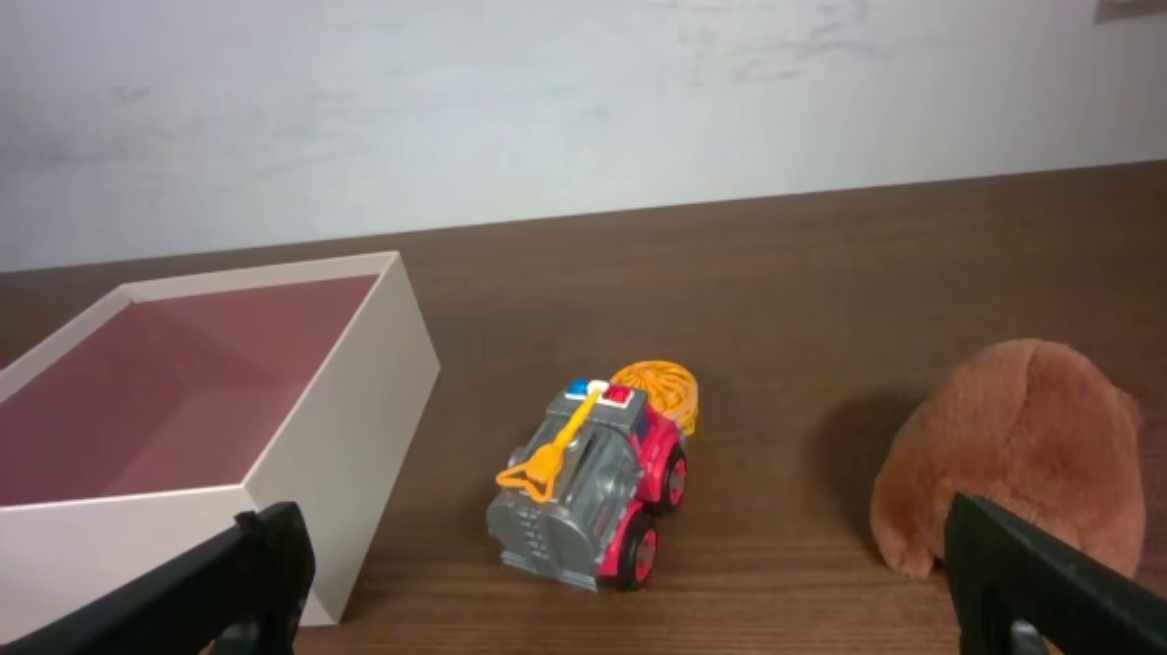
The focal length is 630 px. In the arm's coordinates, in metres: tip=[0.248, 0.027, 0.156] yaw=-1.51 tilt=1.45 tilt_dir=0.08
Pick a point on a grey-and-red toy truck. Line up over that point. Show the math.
Grey-and-red toy truck: at (591, 483)
Spot straight below the gripper: below the image
Error right in the image: about -0.021 m
Error up in the image: about 0.110 m
Image right, in the arm's axes = (cos(yaw), sin(yaw)) = (cos(-1.51), sin(-1.51)) = (0.061, -0.998)
Image up, in the arm's axes = (-sin(yaw), cos(yaw)) = (0.998, 0.061)
Move = error right * image right + error up * image up = -0.021 * (0.061, -0.998) + 0.110 * (0.998, 0.061) = (0.108, 0.028) m
Goal = tip + move = (0.248, 0.027) + (0.108, 0.028) = (0.356, 0.055) m
Length of the move = sqrt(0.108^2 + 0.028^2) = 0.112 m
Lined up already (within 0.02 m)? 0.112 >= 0.02, so no
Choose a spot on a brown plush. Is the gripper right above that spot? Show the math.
Brown plush: at (1018, 465)
Spot straight below the gripper: below the image
Error right in the image: about 0.132 m
Error up in the image: about 0.094 m
Image right, in the arm's axes = (cos(yaw), sin(yaw)) = (cos(-1.51), sin(-1.51)) = (0.061, -0.998)
Image up, in the arm's axes = (-sin(yaw), cos(yaw)) = (0.998, 0.061)
Move = error right * image right + error up * image up = 0.132 * (0.061, -0.998) + 0.094 * (0.998, 0.061) = (0.102, -0.126) m
Goal = tip + move = (0.248, 0.027) + (0.102, -0.126) = (0.350, -0.099) m
Length of the move = sqrt(0.102^2 + (-0.126)^2) = 0.162 m
Lined up (within 0.02 m)? 0.162 >= 0.02, so no
